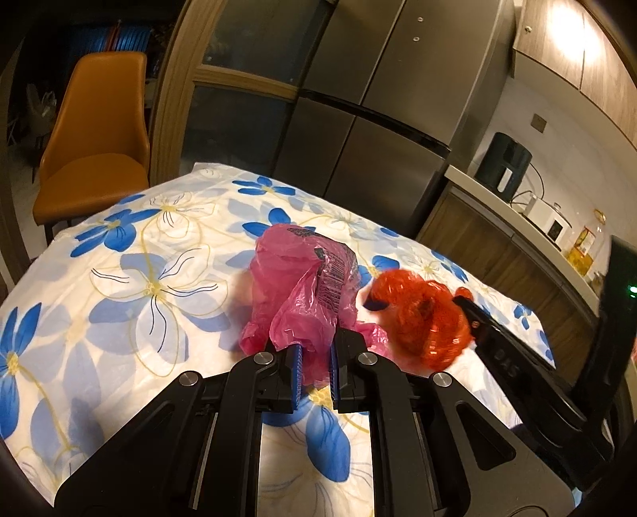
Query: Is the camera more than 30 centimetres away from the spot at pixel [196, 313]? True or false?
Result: False
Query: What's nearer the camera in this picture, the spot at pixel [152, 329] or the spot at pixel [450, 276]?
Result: The spot at pixel [152, 329]
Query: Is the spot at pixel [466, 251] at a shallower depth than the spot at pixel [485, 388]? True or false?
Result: False
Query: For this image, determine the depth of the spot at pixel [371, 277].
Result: 27.1 centimetres
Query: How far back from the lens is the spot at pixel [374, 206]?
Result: 86.1 centimetres
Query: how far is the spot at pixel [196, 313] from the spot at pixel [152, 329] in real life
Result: 3.5 centimetres
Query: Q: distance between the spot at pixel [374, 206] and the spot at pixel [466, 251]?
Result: 39.3 centimetres
